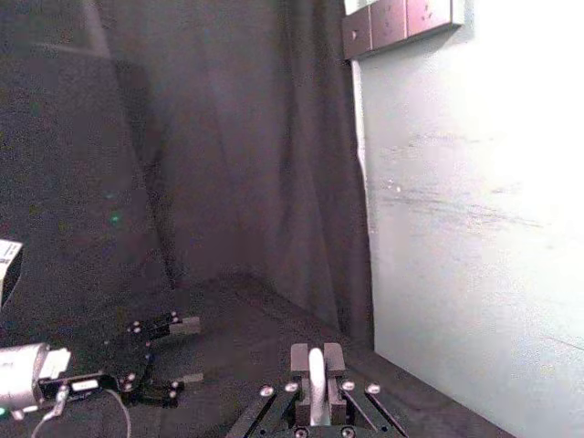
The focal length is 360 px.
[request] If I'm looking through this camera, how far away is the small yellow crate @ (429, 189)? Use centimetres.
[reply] I don't see a small yellow crate.
